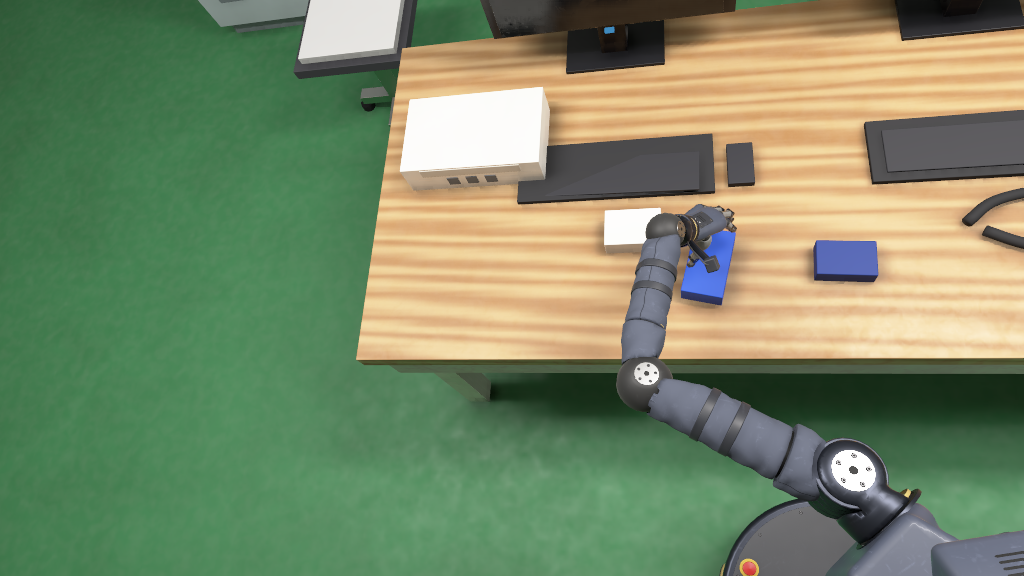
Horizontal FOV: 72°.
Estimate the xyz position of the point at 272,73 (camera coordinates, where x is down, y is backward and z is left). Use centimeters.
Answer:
(-98.1, -320.6, 109.5)

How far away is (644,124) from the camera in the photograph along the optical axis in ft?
5.831

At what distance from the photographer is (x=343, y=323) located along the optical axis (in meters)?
2.634

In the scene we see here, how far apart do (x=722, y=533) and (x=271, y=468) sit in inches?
60.37

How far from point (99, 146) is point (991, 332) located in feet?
11.614

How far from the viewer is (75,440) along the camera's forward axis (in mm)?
2718

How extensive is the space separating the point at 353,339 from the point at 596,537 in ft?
3.666

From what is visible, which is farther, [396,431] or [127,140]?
[127,140]

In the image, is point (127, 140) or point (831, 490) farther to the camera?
point (127, 140)

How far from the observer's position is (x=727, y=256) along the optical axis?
1.546 m

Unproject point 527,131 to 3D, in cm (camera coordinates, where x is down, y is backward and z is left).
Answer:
(-38.7, -173.1, -3.8)

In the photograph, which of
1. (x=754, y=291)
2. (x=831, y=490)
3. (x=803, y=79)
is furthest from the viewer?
(x=803, y=79)

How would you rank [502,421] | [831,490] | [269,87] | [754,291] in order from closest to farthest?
[831,490], [754,291], [502,421], [269,87]

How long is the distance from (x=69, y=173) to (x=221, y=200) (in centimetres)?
88.3

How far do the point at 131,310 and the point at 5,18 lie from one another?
2.189 metres

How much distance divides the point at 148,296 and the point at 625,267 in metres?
2.167

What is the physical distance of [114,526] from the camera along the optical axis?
254.2 cm

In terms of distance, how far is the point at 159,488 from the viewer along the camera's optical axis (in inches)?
100.67

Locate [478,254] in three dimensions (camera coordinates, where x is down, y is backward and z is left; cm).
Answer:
(-8.4, -175.0, 8.4)

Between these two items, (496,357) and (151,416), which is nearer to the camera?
(496,357)

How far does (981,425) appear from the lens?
6.626 feet

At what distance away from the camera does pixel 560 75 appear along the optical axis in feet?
6.216

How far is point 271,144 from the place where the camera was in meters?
3.047
